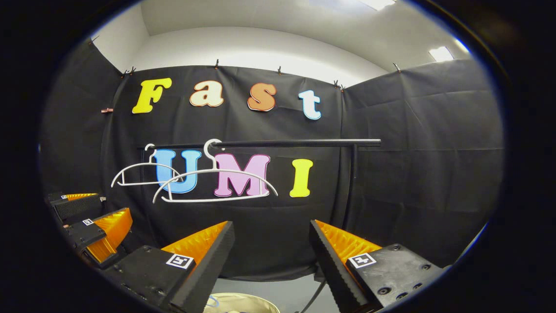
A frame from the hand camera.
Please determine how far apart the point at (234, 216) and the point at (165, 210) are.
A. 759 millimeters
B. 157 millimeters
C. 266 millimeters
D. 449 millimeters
D.

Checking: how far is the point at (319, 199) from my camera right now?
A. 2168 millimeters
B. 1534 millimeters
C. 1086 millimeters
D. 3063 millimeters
C.

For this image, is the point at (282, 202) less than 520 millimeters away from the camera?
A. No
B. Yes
A.

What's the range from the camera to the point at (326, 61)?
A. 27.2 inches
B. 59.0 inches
B.

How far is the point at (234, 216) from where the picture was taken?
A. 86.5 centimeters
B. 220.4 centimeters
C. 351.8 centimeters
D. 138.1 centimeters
A.

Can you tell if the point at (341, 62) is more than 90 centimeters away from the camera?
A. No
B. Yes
B.

